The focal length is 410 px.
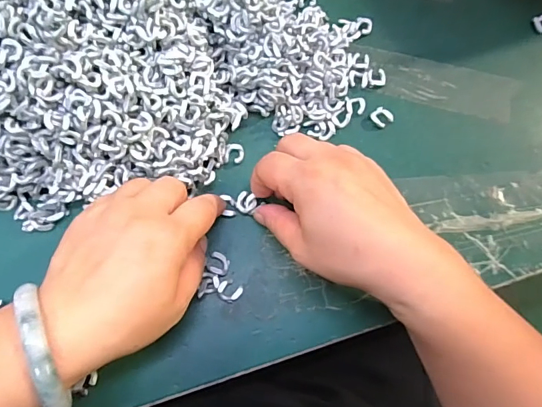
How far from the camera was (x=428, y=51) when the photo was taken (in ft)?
1.160

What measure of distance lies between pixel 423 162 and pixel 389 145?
0.028m

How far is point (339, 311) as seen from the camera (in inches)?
11.12

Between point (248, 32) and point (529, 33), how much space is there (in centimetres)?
24.5

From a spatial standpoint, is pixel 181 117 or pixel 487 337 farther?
pixel 181 117

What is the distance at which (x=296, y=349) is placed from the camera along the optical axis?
0.896 feet

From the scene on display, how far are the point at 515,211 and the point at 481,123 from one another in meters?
0.073

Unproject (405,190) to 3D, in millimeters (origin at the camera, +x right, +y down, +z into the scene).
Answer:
(100, -10, 315)

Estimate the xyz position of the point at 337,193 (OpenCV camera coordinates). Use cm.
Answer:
(3.6, -0.6, 22.5)

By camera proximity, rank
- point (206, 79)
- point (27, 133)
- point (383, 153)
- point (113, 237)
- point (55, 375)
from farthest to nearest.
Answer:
1. point (383, 153)
2. point (206, 79)
3. point (27, 133)
4. point (113, 237)
5. point (55, 375)

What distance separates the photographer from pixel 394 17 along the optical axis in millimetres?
359

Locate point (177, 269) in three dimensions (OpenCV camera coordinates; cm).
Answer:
(-5.1, 3.6, 21.9)

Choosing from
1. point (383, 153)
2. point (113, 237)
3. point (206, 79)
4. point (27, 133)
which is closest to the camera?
point (113, 237)

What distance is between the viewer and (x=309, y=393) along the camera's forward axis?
0.350 metres

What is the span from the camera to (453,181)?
0.319 meters

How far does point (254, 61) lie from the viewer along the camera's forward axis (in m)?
0.307

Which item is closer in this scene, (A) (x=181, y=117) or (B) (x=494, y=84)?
(A) (x=181, y=117)

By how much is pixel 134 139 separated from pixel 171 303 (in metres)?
0.113

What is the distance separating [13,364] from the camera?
0.584ft

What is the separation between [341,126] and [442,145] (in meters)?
0.079

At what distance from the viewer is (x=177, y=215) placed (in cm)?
22.9

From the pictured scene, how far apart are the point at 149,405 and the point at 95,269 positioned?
106 millimetres

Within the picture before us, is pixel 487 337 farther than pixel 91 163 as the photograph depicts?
No
